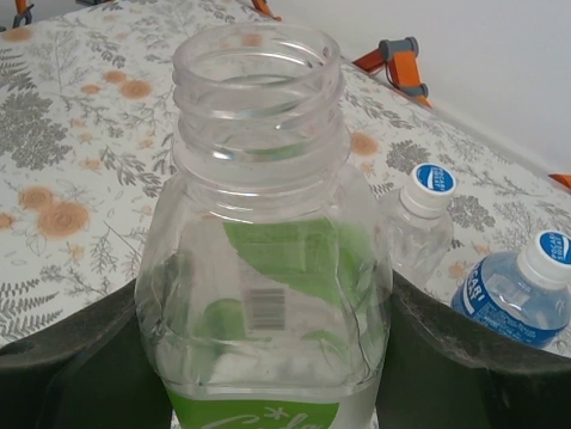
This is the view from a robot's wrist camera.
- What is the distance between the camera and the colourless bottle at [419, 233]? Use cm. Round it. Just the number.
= 32
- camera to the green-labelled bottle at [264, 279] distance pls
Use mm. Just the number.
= 90
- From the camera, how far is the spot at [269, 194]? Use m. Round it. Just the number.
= 0.09
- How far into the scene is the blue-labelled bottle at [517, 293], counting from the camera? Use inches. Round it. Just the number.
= 11
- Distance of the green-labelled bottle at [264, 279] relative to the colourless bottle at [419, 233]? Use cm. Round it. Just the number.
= 25
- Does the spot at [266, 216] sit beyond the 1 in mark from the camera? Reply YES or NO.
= YES.
